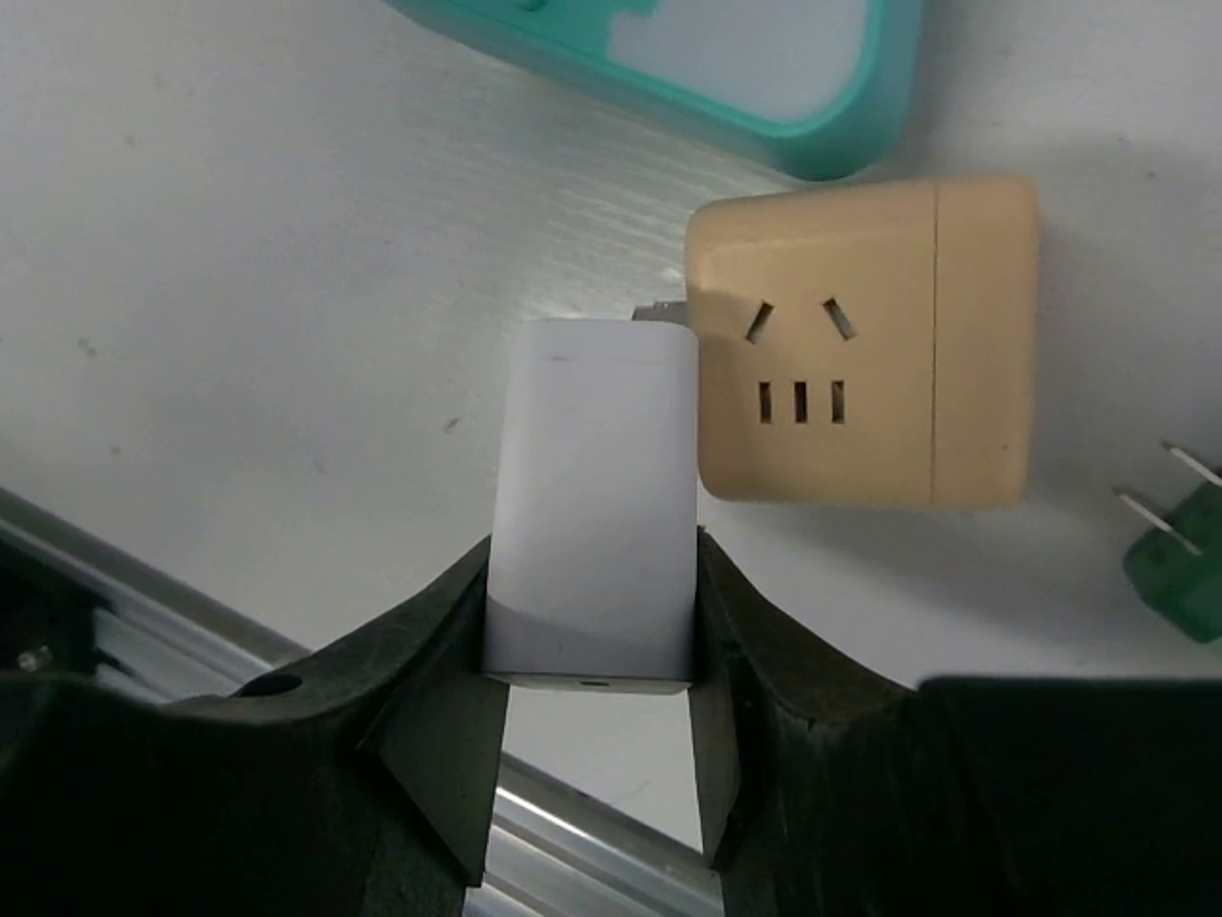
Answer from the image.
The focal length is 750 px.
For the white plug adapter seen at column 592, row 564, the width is 3.0 cm.
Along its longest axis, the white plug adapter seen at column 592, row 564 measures 5.7 cm.
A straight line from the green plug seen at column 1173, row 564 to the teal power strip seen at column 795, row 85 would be 12.1 cm long.
